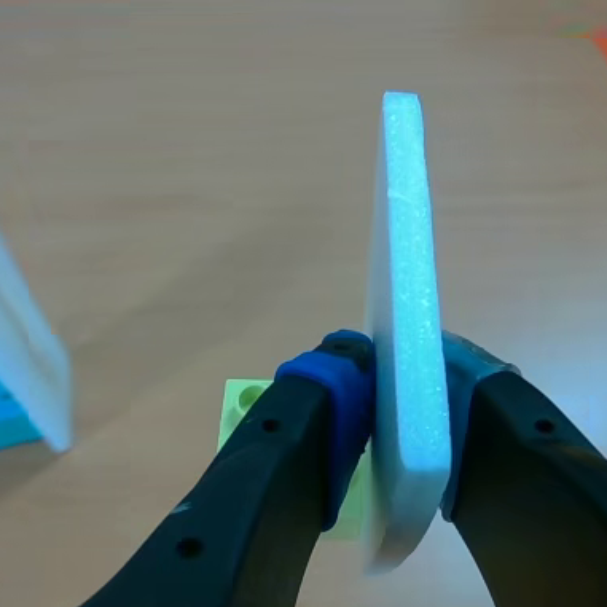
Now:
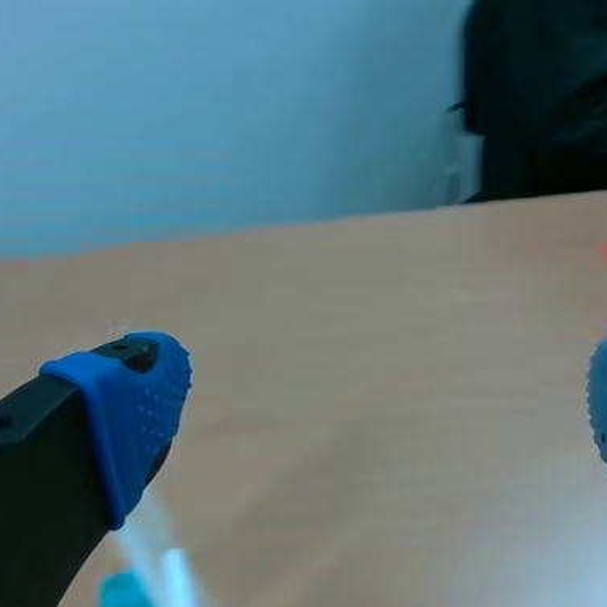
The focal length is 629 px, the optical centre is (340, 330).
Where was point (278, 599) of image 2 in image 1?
[174, 396]
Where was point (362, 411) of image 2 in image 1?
[294, 193]
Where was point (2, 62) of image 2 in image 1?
out of view
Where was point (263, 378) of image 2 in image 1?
[178, 149]
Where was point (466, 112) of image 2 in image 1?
out of view
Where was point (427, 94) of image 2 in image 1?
out of view
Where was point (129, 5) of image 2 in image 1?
out of view
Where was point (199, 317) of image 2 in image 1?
[105, 75]
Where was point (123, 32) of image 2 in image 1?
out of view
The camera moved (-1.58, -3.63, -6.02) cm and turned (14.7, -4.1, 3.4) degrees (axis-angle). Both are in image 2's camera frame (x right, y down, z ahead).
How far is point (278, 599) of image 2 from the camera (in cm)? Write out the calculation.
Same point in image 1: (174, 396)
Lens distortion: small
Without the rotation = (174, 396) rotated by (-14.7, 4.1, -3.4) degrees = (222, 574)
Parallax in x = 222 − 278 = -56 px
Pixels from centre = 222 − 340 = -118 px
Depth = (focal length × move right − pixels from centre × move ahead) / parallax = (629 × (-1.58) − (-118) × (-6.02)) / (-56) = (-993.82 − 710.36) / (-56) = -1704.18 / (-56) = 30.4 cm
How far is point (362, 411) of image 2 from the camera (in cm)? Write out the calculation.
Same point in image 1: (294, 193)
Lens distortion: small
Without the rotation = (294, 193) rotated by (-14.7, 4.1, -3.4) degrees = (337, 358)
Parallax in y = 358 − 411 = -53 px
Pixels from centre = 358 − 330 = 28 px
Depth = (focal length × move down − pixels from centre × move ahead) / parallax = (629 × (-3.63) − 28 × (-6.02)) / (-53) = (-2283.27 − (-168.56)) / (-53) = -2114.71 / (-53) = 39.9 cm
